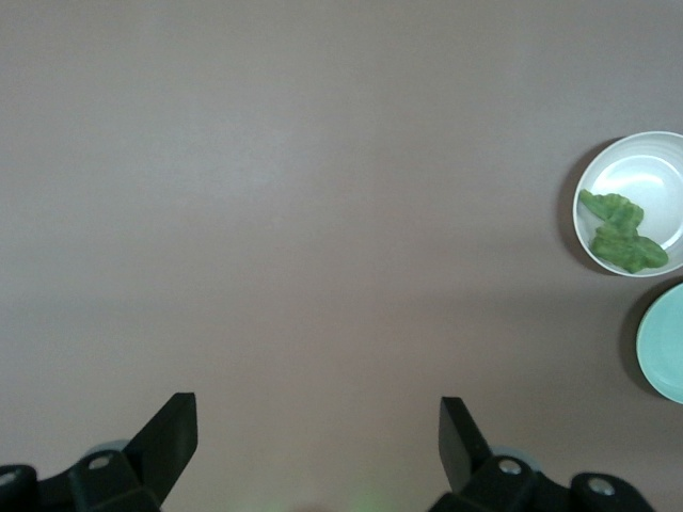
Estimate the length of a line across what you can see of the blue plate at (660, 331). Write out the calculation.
Real size ≈ 14.4 cm
Edge pixels: (660, 297), (660, 393)
Size in the image = 393 - 297 = 96 px
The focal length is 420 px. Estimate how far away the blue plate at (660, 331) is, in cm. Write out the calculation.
Distance from the camera = focal length · real size / size in the image = 420 · 14.4 / 96 = 63.0 cm
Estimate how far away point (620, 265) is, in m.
0.574
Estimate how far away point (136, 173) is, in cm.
62.3
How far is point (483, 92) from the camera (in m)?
0.574
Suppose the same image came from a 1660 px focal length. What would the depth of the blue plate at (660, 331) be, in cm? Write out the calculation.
Distance from the camera = focal length · real size / size in the image = 1660 · 14.4 / 96 = 249.0 cm
